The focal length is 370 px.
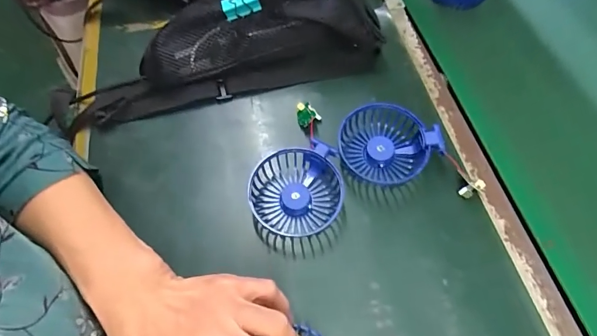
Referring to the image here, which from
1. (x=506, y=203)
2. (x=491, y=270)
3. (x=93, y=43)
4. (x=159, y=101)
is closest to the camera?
(x=491, y=270)

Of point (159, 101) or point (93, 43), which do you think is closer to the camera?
point (159, 101)

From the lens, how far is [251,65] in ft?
1.427

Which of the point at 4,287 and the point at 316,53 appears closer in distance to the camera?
the point at 4,287

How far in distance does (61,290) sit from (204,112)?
8.96 inches

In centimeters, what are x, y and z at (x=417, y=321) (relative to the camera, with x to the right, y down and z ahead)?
(10.0, 12.9, 33.1)

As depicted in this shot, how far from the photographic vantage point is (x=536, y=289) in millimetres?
344

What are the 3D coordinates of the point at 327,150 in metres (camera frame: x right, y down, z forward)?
(0.028, -0.019, 0.370)

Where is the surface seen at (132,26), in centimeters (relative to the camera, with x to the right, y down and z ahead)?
(-23.3, -19.9, 49.9)

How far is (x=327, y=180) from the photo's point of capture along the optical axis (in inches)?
15.18

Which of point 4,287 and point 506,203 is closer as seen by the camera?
point 4,287

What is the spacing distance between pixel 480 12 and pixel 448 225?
328mm

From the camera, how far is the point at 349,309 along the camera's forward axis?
33.8 centimetres

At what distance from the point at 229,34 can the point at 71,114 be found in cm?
21.3

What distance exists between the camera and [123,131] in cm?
42.3

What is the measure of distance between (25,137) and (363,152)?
318 millimetres

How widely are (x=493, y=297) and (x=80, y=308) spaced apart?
0.335 m

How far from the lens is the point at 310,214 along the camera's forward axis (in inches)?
14.68

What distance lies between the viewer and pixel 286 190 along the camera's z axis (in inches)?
14.44

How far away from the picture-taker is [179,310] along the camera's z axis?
0.267 m

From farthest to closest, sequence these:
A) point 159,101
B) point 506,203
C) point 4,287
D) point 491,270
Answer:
point 159,101, point 506,203, point 491,270, point 4,287

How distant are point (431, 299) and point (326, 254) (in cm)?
9.9

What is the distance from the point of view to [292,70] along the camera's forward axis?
443 mm
